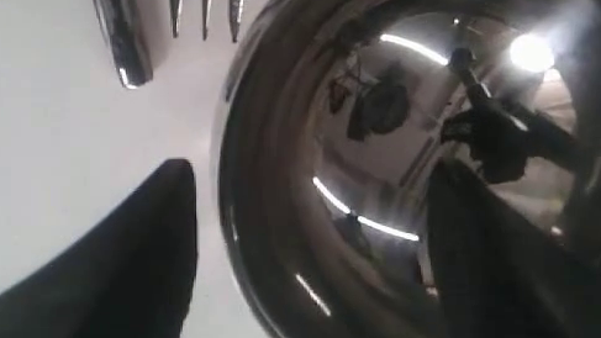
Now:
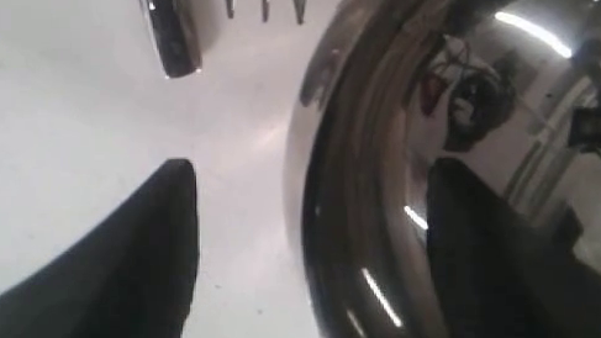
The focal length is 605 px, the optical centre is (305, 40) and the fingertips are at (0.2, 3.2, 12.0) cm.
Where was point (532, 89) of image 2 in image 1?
[420, 92]
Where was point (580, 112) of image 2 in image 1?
[459, 111]
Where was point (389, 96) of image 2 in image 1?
[302, 94]
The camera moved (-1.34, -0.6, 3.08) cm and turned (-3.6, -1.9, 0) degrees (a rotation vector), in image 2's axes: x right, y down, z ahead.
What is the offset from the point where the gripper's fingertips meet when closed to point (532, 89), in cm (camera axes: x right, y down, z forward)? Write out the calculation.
Match in image 1: (420, 92)
Lens distortion: small
Without the rotation = (420, 92) rotated by (3.6, 1.9, 0) degrees = (441, 54)
Parallax in x = 441 − 532 = -91 px
Pixels from centre = 441 − 305 = 136 px
Depth = (focal length × move right − pixels from centre × move ahead) / parallax = (605 × (-1.34) − 136 × 3.08) / (-91) = (-810.7 − 418.88) / (-91) = -1229.58 / (-91) = 13.5 cm
Right of the camera = (x − centre x) × depth / focal length = (532 − 305) × 13.5 / 605 = 5.1 cm
Down from the camera = (y − centre y) × depth / focal length = (89 − 40) × 13.5 / 605 = 1.1 cm
From the fingertips = (right, down, depth) − fingertips = (5.1, 1.1, 13.5) − (0.2, 3.2, 12.0) = (4.9, -2.1, 1.5) cm
Between the fingers? no
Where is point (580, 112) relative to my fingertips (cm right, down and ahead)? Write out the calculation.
Match in image 1: (459, 111)
Lens distortion: small
Without the rotation = (459, 111) rotated by (3.6, 1.9, 0) degrees = (480, 73)
Parallax in x = 480 − 580 = -100 px
Pixels from centre = 480 − 305 = 175 px
Depth = (focal length × move right − pixels from centre × move ahead) / parallax = (605 × (-1.34) − 175 × 3.08) / (-100) = (-810.7 − 539) / (-100) = -1349.7 / (-100) = 13.5 cm
Right of the camera = (x − centre x) × depth / focal length = (580 − 305) × 13.5 / 605 = 6.1 cm
Down from the camera = (y − centre y) × depth / focal length = (112 − 40) × 13.5 / 605 = 1.6 cm
From the fingertips = (right, down, depth) − fingertips = (6.1, 1.6, 13.5) − (0.2, 3.2, 12.0) = (5.9, -1.6, 1.5) cm
Between the fingers? no
